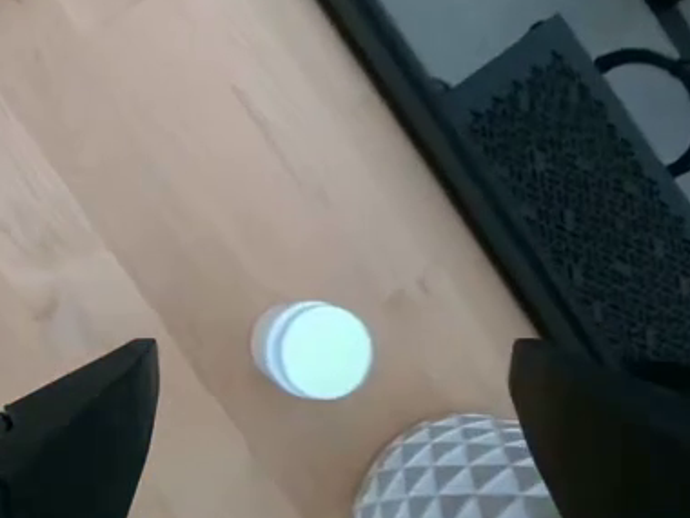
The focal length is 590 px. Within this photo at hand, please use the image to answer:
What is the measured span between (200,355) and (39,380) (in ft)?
0.24

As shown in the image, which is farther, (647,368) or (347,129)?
(647,368)

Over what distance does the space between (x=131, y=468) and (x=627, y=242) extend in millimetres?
327

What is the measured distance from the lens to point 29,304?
253 millimetres

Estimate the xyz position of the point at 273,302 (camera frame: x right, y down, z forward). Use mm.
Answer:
(-36, 21, 286)

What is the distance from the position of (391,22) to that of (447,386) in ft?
0.61

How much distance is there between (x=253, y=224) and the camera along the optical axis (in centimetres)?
28.6

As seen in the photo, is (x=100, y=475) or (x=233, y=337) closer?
(x=100, y=475)

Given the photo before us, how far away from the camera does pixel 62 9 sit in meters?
0.27

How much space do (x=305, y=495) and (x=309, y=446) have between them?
0.078 ft

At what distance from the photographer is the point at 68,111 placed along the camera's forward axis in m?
0.26

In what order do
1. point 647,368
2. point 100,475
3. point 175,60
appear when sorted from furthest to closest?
point 647,368 → point 175,60 → point 100,475

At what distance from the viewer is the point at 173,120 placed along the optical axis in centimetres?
27.8

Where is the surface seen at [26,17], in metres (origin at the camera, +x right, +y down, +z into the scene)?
(-0.151, -0.115, 0.261)

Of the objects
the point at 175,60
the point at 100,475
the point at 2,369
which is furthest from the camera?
the point at 175,60

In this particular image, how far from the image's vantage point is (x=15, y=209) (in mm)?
254

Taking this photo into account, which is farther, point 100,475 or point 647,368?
point 647,368

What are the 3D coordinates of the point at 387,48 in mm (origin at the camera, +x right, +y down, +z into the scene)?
(20, -105, 296)

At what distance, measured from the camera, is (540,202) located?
1.048 ft

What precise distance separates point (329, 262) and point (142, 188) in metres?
0.10

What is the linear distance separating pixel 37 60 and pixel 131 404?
23.8cm

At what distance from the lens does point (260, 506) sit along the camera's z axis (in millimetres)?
278

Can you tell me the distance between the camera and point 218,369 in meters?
0.28
